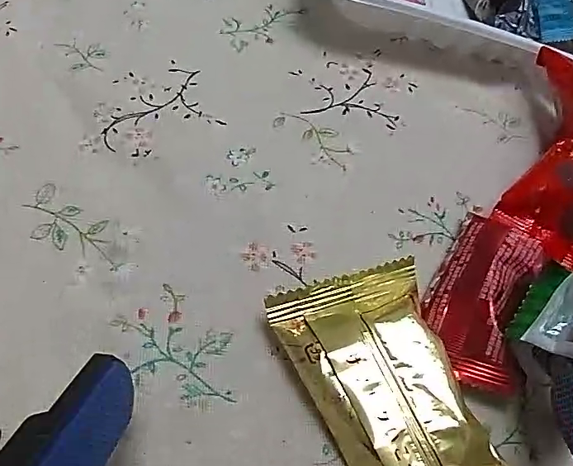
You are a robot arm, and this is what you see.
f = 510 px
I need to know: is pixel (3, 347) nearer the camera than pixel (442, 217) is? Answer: Yes
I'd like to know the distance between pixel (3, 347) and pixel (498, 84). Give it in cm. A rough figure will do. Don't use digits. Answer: Twenty-seven centimetres
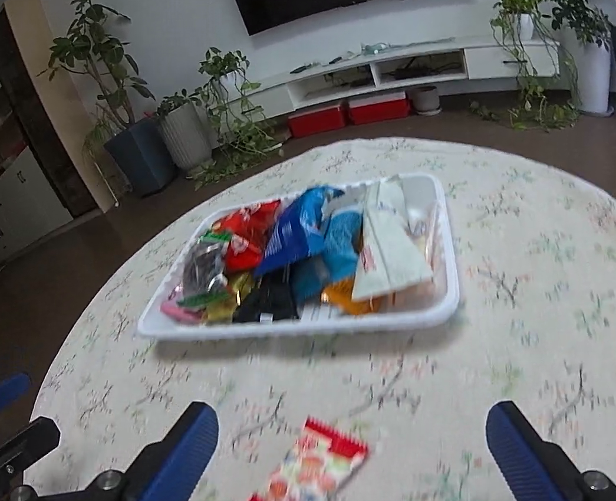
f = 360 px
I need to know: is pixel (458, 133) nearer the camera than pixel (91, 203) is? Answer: Yes
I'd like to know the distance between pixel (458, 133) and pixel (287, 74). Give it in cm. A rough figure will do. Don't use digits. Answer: One hundred six centimetres
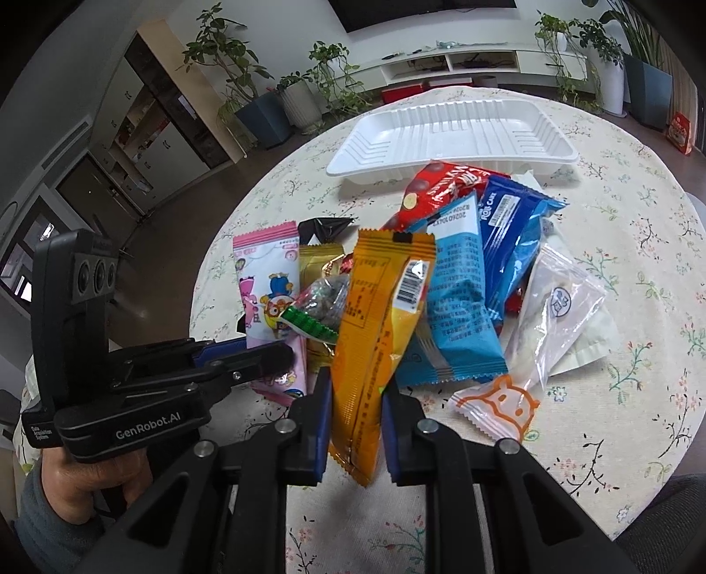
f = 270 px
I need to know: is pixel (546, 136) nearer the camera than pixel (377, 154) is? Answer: Yes
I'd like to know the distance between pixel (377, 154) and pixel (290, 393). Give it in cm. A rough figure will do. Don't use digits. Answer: Thirty-two centimetres
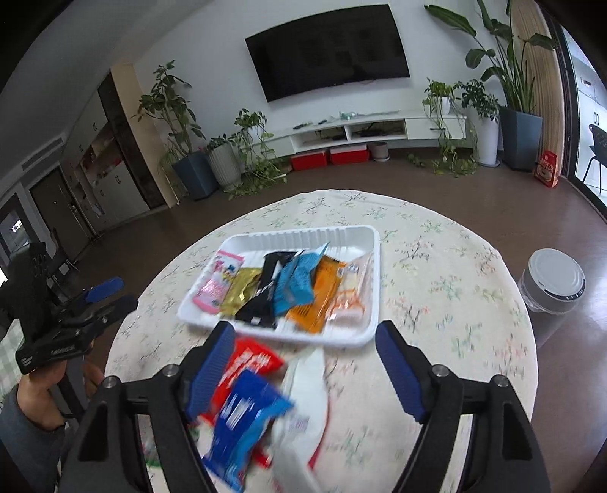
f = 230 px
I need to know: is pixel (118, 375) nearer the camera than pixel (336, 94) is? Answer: Yes
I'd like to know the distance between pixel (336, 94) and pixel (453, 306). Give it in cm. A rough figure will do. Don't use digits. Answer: Two hundred twelve centimetres
